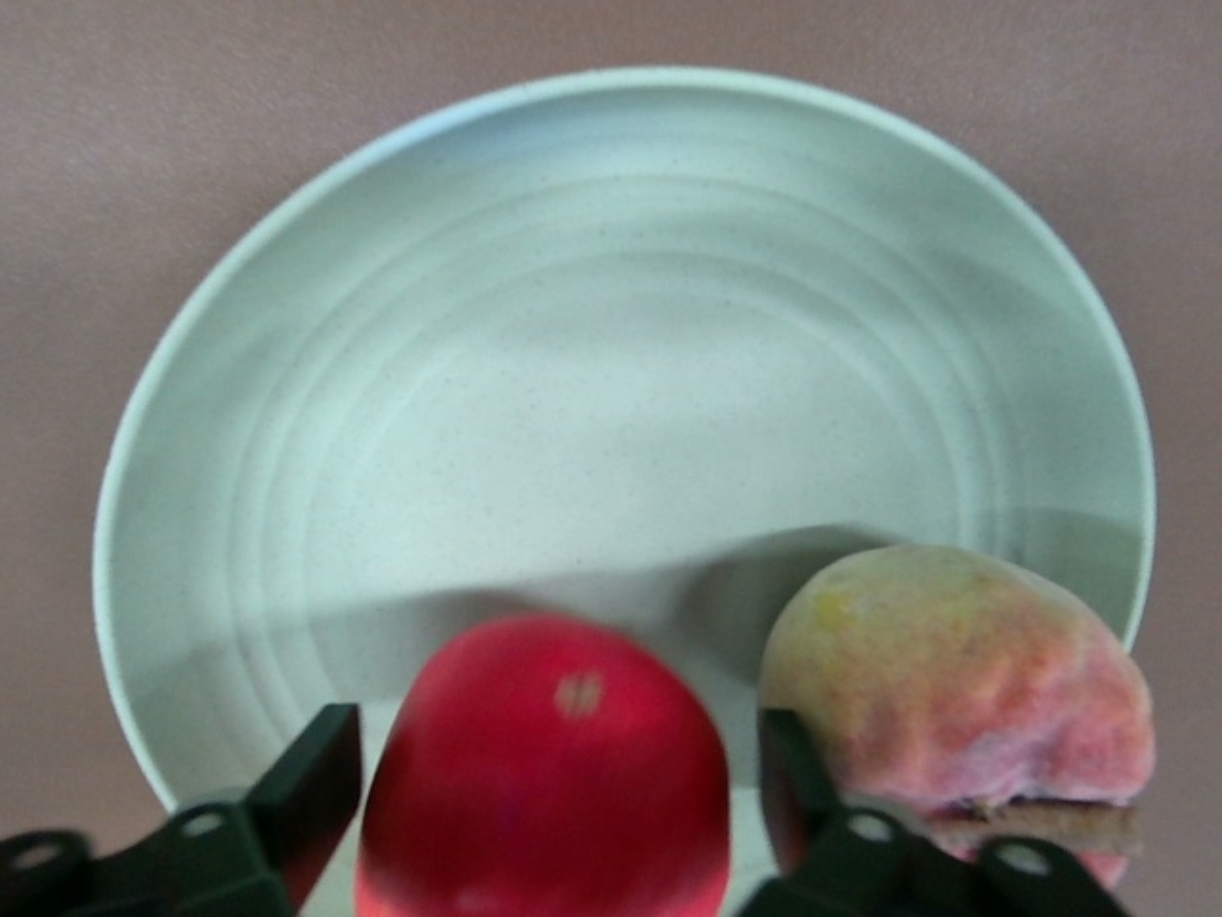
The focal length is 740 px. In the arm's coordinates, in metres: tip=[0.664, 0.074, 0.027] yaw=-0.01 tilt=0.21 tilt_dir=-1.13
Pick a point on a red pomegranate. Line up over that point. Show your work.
Red pomegranate: at (543, 765)
Going straight down, the gripper lands at: (567, 730)
Offset right in the image ≈ -0.005 m
Offset up in the image ≈ 0.017 m (as if seen from straight overhead; perspective puts the point's pixel below the landing spot)
Image right, in the arm's axes = (cos(yaw), sin(yaw)) = (cos(-0.01), sin(-0.01)) = (1.000, -0.010)
Image up, in the arm's axes = (-sin(yaw), cos(yaw)) = (0.010, 1.000)
Move = offset right · image right + offset up · image up = -0.005 · (1.000, -0.010) + 0.017 · (0.010, 1.000) = (-0.005, 0.017) m
Goal = tip + move = (0.664, 0.074) + (-0.005, 0.017) = (0.659, 0.091) m
Length of the move = √((-0.005)² + 0.017²) = 0.018 m
Already lined up (within 0.02 m)? 0.018 < 0.02, so yes
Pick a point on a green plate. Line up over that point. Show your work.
Green plate: at (573, 325)
Going straight down, the gripper lands at: (567, 730)
Offset right in the image ≈ 0.005 m
Offset up in the image ≈ 0.086 m
Image right, in the arm's axes = (cos(yaw), sin(yaw)) = (cos(-0.01), sin(-0.01)) = (1.000, -0.010)
Image up, in the arm's axes = (-sin(yaw), cos(yaw)) = (0.010, 1.000)
Move = offset right · image right + offset up · image up = 0.005 · (1.000, -0.010) + 0.086 · (0.010, 1.000) = (0.006, 0.086) m
Goal = tip + move = (0.664, 0.074) + (0.006, 0.086) = (0.670, 0.160) m
Length of the move = √(0.006² + 0.086²) = 0.086 m
Already lined up (within 0.02 m)? 0.086 ≥ 0.02, so no
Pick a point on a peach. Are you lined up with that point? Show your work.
Peach: at (955, 688)
Going straight down, the gripper lands at: (567, 730)
Offset right in the image ≈ 0.068 m
Offset up in the image ≈ 0.029 m
Image right, in the arm's axes = (cos(yaw), sin(yaw)) = (cos(-0.01), sin(-0.01)) = (1.000, -0.010)
Image up, in the arm's axes = (-sin(yaw), cos(yaw)) = (0.010, 1.000)
Move = offset right · image right + offset up · image up = 0.068 · (1.000, -0.010) + 0.029 · (0.010, 1.000) = (0.068, 0.028) m
Goal = tip + move = (0.664, 0.074) + (0.068, 0.028) = (0.732, 0.102) m
Length of the move = √(0.068² + 0.028²) = 0.074 m
Lined up (within 0.02 m)? 0.074 ≥ 0.02, so no
